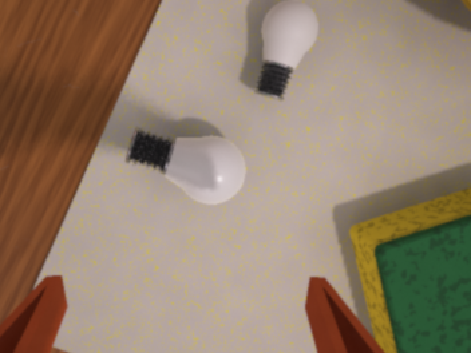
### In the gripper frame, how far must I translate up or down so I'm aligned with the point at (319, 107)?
Looks like 0.7 inches up.

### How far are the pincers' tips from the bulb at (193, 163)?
That's about 2.4 inches.

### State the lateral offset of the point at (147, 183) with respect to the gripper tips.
Looks like 0.9 inches left.

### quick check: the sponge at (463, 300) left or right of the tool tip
Confirmed: right.

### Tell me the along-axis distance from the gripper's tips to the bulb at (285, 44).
About 3.2 inches along the axis.

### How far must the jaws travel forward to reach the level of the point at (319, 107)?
Close to 3.8 inches.

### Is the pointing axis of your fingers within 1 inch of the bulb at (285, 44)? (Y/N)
N

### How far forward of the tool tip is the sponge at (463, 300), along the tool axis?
Roughly 1.8 inches ahead of the tips.

